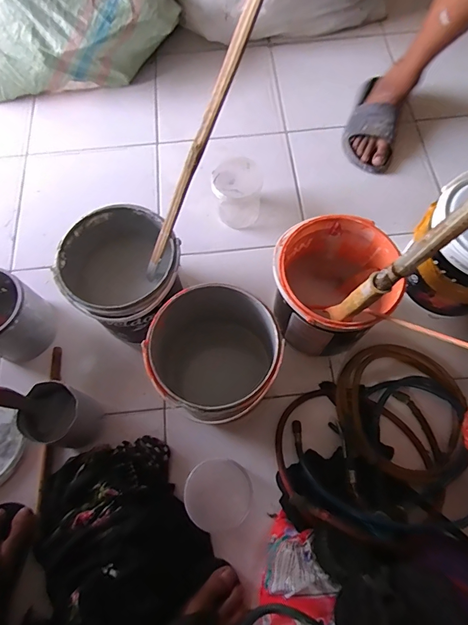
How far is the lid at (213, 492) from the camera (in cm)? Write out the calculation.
Opposite edges: (218, 459), (218, 533)
Real size ≈ 9.8 cm
Size in the image = 533 - 459 = 74 px
Focal length ≈ 380 px
Distance from the camera = focal length · real size / size in the image = 380 · 9.8 / 74 = 50.3 cm
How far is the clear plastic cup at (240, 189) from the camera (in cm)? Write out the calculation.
Opposite edges: (238, 157), (238, 230)
Real size ≈ 14.6 cm
Size in the image = 230 - 157 = 73 px
Distance from the camera = focal length · real size / size in the image = 380 · 14.6 / 73 = 76.0 cm
